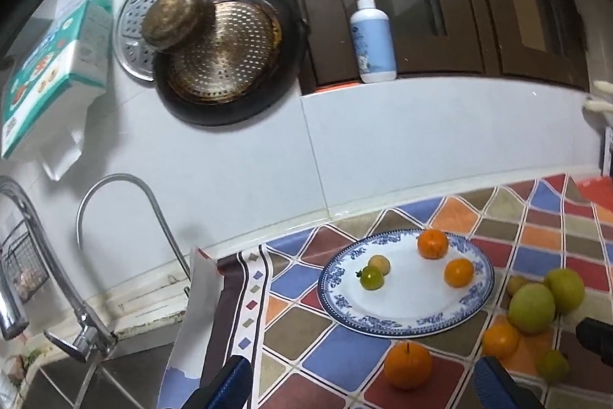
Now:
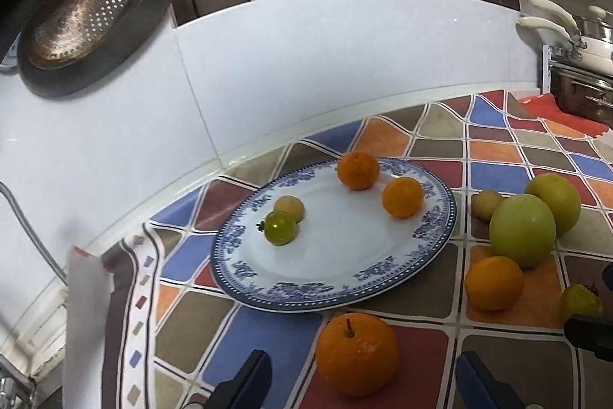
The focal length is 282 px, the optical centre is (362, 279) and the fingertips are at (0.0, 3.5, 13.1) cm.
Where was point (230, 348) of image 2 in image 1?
[325, 350]
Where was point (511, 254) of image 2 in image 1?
[517, 324]
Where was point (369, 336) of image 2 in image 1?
[417, 355]
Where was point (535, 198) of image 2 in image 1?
[544, 287]
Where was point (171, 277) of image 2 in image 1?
[280, 292]
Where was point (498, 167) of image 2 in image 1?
[538, 253]
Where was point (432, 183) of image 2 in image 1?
[483, 263]
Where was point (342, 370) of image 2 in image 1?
[397, 372]
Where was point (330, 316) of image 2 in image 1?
[396, 343]
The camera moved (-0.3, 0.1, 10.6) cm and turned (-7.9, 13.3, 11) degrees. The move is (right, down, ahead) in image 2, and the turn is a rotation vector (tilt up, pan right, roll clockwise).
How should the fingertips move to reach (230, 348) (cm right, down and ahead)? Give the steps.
In image 1: (325, 350)
Lens distortion: too large to triangulate
Depth ≈ 17.1 cm
Right of the camera ≈ -8.9 cm
Down from the camera ≈ 4.6 cm
From the fingertips = (right, down, depth) - fingertips = (-8.9, 4.6, 17.1) - (0.0, 3.5, 13.1) = (-8.9, 1.1, 4.0) cm
Between the fingers? no
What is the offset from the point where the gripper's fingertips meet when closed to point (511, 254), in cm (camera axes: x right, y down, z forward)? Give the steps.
In image 1: (517, 324)
Lens distortion: too large to triangulate
Depth ≈ 16.4 cm
Right of the camera ≈ 9.6 cm
Down from the camera ≈ -1.6 cm
From the fingertips = (right, down, depth) - fingertips = (9.6, -1.6, 16.4) - (0.0, 3.5, 13.1) = (9.6, -5.1, 3.3) cm
Between the fingers? no
